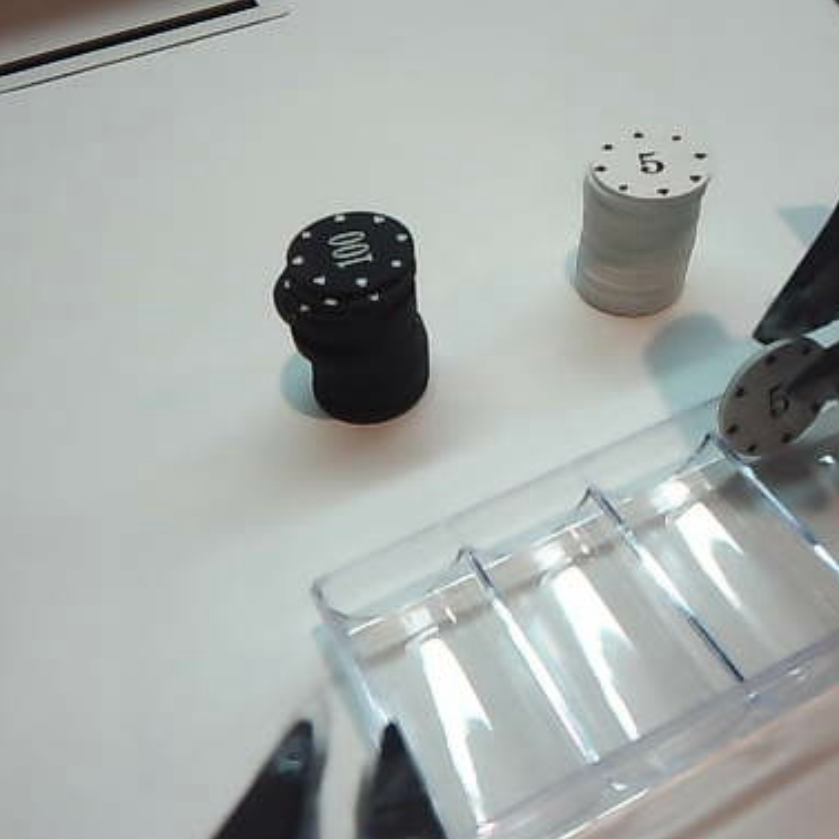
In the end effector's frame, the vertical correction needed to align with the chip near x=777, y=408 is 70 mm down.
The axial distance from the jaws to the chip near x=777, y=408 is 177 mm.
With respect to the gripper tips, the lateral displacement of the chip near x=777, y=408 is 101 mm right.
